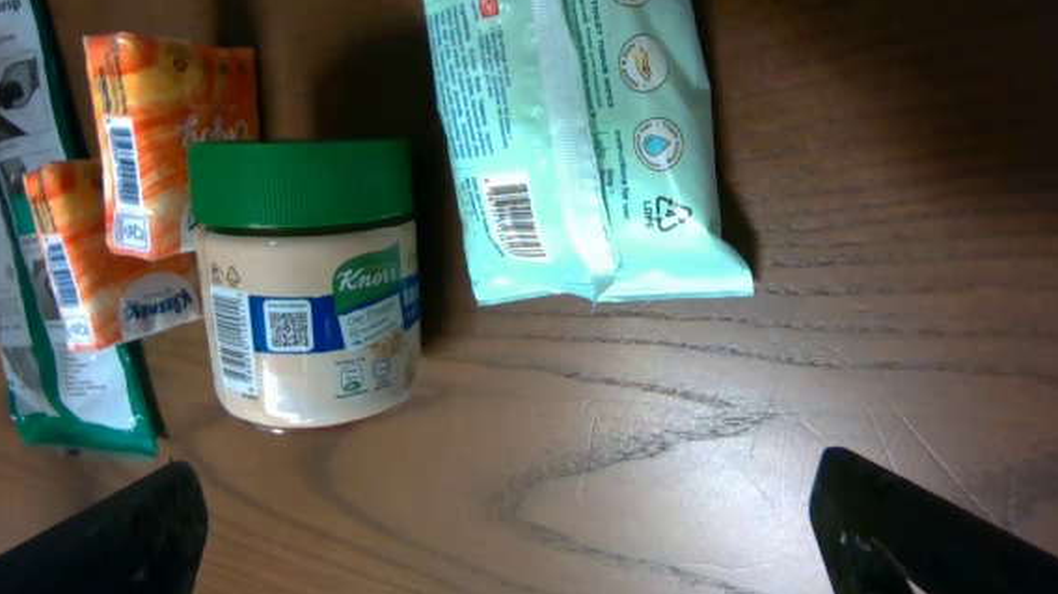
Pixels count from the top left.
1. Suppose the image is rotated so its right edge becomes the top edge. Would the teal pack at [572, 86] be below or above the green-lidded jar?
above
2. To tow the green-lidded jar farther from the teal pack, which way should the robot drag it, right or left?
left
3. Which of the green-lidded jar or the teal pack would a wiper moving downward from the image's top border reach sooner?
the teal pack
